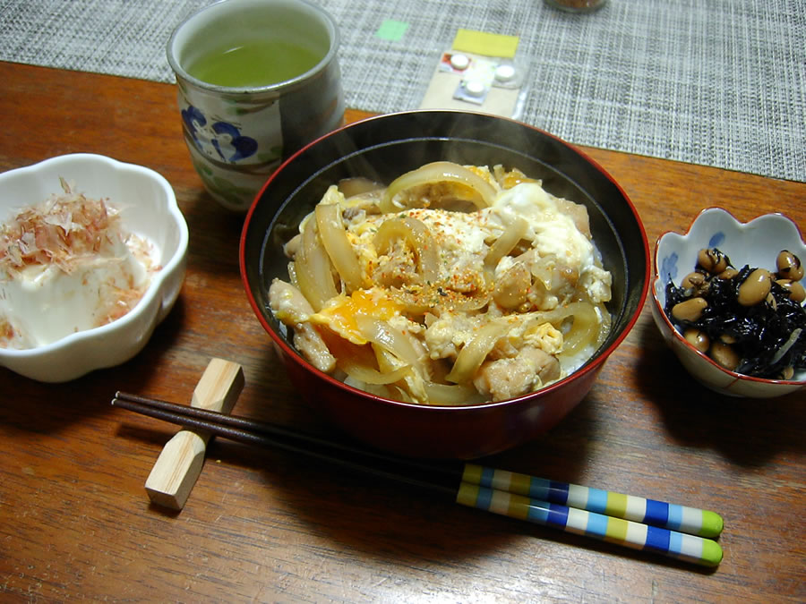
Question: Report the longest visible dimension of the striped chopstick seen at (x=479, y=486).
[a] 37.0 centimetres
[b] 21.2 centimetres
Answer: b

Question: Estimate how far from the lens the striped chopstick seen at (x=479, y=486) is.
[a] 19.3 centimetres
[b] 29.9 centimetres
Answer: b

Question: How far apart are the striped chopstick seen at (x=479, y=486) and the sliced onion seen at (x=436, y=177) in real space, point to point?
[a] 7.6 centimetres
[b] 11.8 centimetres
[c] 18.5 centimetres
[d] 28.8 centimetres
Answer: b

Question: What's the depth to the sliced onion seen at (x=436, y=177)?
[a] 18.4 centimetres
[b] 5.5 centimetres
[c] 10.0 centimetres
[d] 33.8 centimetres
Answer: d

